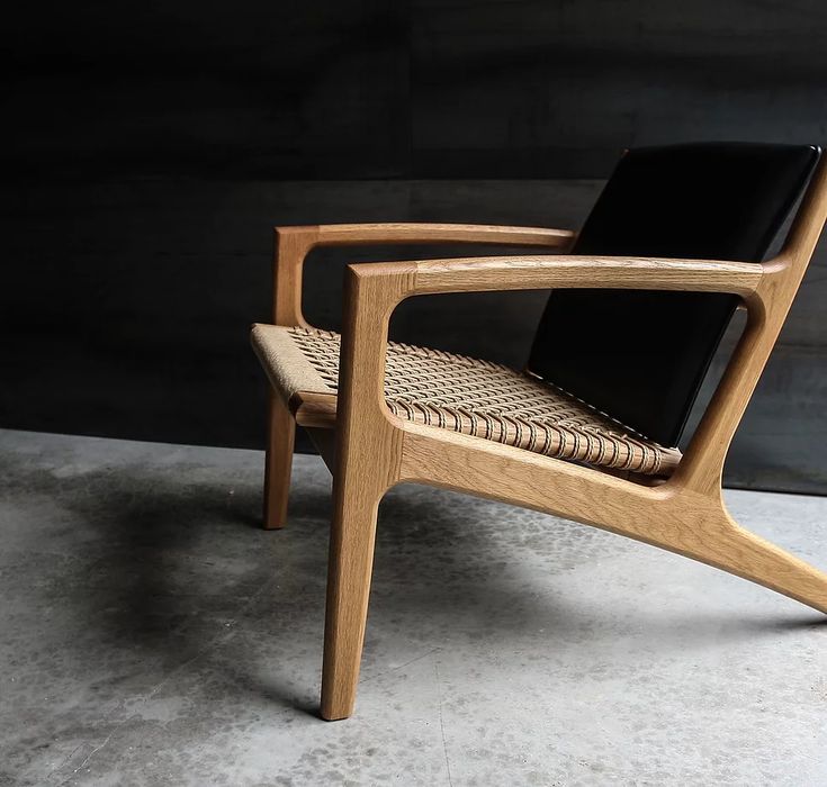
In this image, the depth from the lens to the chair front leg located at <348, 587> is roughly 1.81 m.
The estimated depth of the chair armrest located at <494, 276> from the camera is 1.78 m.
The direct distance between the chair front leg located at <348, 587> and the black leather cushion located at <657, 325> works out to 0.59 m.
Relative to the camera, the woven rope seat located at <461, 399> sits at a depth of 1.97 m.
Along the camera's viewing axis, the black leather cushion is 2.03 m out.
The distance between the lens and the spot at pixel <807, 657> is 2.03 m.
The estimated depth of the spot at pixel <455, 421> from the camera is 1.85 m.
